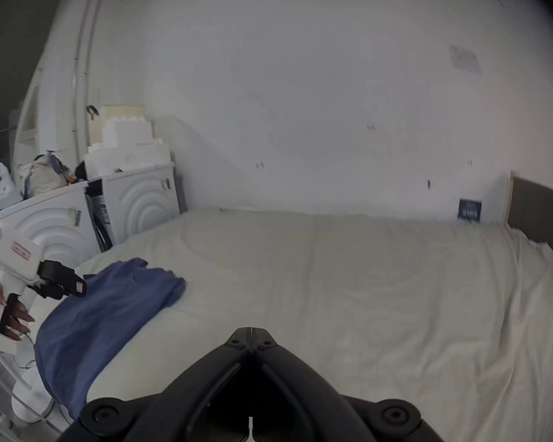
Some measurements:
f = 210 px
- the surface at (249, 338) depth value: 0.091 metres.
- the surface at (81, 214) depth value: 0.679 metres.
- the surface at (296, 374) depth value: 0.061 metres.
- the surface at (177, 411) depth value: 0.037 metres.
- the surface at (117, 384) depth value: 0.202 metres.
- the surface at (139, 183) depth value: 1.024 metres.
